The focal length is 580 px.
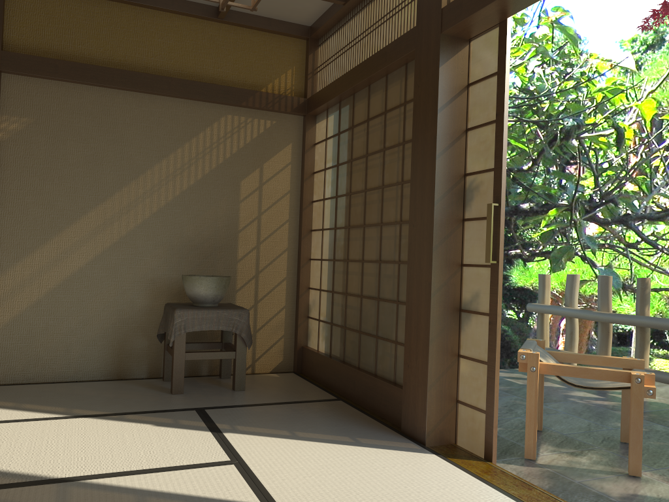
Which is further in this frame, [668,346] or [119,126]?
[668,346]

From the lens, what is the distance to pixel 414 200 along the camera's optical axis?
3.31m

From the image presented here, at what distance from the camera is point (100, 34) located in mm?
4416

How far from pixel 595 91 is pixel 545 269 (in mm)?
2669

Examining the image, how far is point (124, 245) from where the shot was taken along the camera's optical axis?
4487 mm

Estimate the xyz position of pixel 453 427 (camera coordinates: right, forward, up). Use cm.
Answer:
(65, 317, -96)

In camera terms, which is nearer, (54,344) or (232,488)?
(232,488)

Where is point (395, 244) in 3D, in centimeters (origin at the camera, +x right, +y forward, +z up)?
(39, 368, 4)

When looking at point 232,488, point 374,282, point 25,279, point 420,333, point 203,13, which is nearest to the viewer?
point 232,488

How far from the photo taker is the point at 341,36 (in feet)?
15.1

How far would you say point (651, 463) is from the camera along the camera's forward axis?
3.28 m

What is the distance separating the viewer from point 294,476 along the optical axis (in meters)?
2.58

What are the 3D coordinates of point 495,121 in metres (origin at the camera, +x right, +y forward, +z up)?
(0.83, 2.99, 0.67)

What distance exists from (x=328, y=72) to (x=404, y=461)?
3.23 m

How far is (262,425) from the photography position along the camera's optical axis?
334 cm

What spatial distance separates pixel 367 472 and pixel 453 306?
1012 mm

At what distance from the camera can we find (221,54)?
15.7 feet

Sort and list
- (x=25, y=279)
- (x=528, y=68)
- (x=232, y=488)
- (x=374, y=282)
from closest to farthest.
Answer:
(x=232, y=488) < (x=374, y=282) < (x=25, y=279) < (x=528, y=68)

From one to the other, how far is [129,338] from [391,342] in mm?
2124

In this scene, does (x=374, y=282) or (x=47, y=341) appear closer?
(x=374, y=282)

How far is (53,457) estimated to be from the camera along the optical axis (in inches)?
106

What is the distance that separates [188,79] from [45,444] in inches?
117

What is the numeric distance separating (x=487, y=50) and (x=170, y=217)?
2746 mm
